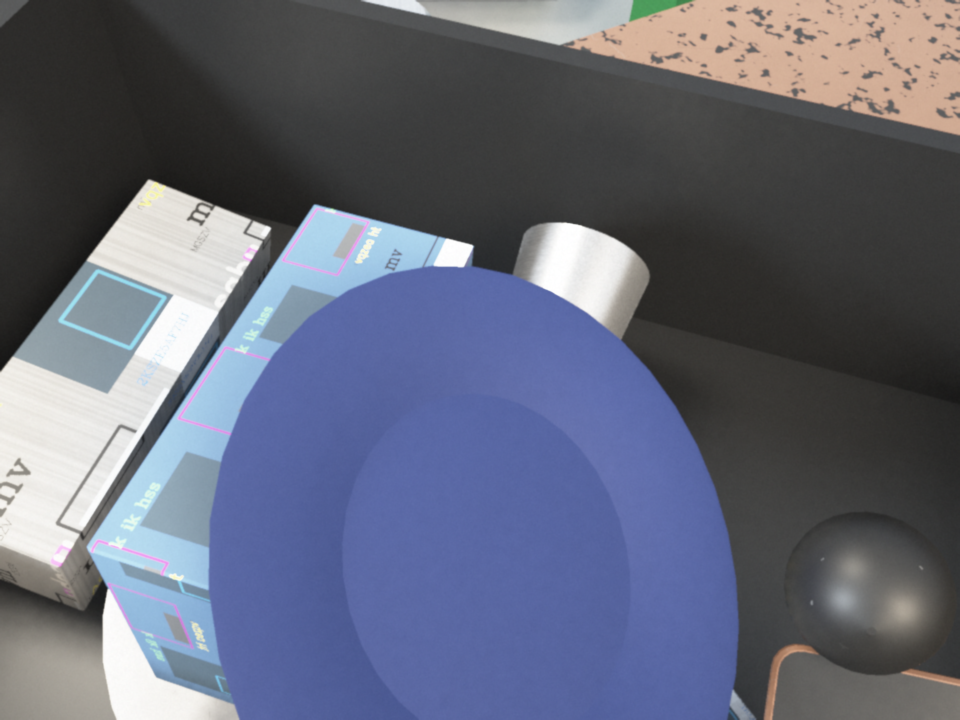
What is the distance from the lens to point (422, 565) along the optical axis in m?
0.27

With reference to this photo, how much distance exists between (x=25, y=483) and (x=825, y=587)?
12.90 inches

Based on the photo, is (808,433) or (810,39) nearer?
(808,433)

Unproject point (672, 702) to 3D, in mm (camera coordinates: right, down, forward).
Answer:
(64, 113, 295)

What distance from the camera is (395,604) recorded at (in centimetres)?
25.8

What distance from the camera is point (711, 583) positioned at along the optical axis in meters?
0.32

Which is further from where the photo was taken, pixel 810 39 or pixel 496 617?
pixel 810 39

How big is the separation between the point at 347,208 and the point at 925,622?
38.5 centimetres

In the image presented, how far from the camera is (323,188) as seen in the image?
0.54 metres

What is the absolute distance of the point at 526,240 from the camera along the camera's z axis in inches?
17.79

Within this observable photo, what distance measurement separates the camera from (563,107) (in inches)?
17.19

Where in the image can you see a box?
(113, 377)

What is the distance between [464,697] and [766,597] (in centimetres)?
23.7

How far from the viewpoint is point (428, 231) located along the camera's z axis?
0.54 m

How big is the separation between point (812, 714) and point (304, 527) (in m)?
0.20

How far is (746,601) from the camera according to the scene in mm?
443

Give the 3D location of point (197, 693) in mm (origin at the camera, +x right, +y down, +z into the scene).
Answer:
(-110, 130, 346)

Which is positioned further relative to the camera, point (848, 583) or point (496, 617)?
point (848, 583)
